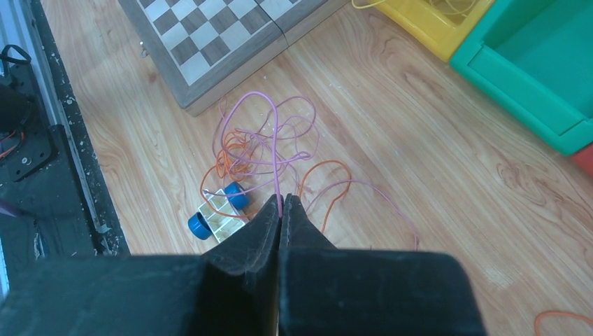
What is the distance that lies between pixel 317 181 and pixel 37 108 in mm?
420

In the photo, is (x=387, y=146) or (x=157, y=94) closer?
(x=387, y=146)

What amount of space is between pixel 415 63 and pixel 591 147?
6.28 inches

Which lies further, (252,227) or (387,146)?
(387,146)

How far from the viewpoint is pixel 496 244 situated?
0.247 m

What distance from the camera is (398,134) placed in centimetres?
29.3

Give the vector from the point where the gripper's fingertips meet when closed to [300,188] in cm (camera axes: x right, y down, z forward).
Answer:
(1.3, 0.5, 15.4)

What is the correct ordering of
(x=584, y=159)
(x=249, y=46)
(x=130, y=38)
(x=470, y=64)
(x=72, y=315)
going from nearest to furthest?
(x=72, y=315) → (x=584, y=159) → (x=470, y=64) → (x=249, y=46) → (x=130, y=38)

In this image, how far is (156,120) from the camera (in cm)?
37.6

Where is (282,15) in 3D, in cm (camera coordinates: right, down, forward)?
(-1.2, -17.1, 33.9)

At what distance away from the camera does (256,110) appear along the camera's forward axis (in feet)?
1.123

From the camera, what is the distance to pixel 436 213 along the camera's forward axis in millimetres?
265

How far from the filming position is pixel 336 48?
1.111 feet

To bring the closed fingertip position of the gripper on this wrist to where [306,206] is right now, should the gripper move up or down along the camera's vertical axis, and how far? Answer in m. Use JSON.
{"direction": "down", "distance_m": 0.021}

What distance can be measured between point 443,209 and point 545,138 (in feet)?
0.310

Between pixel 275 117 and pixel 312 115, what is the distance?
4.0 centimetres

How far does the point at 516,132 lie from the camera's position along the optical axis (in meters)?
0.267

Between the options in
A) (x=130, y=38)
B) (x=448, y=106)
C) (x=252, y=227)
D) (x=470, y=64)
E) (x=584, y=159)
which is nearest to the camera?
(x=252, y=227)

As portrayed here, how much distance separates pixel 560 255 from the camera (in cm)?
23.4

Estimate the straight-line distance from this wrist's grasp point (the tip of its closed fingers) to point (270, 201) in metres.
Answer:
0.018

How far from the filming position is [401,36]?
0.322 m

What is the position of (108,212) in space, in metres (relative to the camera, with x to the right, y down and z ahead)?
(-0.226, 0.056, 0.364)

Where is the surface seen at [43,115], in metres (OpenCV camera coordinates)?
(-0.355, -0.072, 0.421)

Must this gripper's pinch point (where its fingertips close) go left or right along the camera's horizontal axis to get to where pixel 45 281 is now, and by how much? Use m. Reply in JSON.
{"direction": "left", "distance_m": 0.021}

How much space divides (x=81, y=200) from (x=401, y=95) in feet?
1.304

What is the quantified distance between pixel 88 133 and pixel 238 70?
0.759 feet

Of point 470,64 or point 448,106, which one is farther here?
point 448,106
